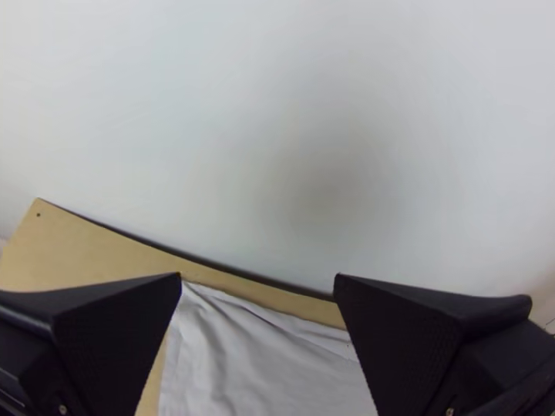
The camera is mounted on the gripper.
pixel (121, 58) distance from lens (cm): 17.8
camera range to pixel (213, 93) (cm): 21.4
camera depth of pixel (226, 76) (cm): 20.2
estimated depth of pixel (361, 259) (cm): 43.1
farther item, pixel (301, 282) vs pixel (397, 51): pixel (301, 282)
